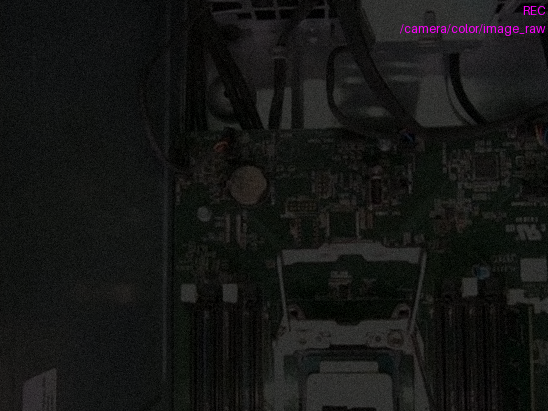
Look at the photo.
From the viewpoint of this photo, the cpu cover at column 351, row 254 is 24.2cm away.
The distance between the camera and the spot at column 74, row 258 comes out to 16.3cm.
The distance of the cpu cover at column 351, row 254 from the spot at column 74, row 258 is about 13.3cm.
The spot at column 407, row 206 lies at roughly 24.0cm from the camera.
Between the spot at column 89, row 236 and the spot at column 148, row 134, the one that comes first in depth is the spot at column 89, row 236.
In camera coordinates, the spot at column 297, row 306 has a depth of 24.1cm.
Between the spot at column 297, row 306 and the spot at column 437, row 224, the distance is 8.2cm.
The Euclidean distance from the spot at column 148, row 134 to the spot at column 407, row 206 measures 13.1cm.
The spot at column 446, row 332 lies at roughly 22.9cm from the camera.
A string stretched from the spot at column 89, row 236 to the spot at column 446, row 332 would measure 17.0cm.
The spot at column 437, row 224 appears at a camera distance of 23.6cm.
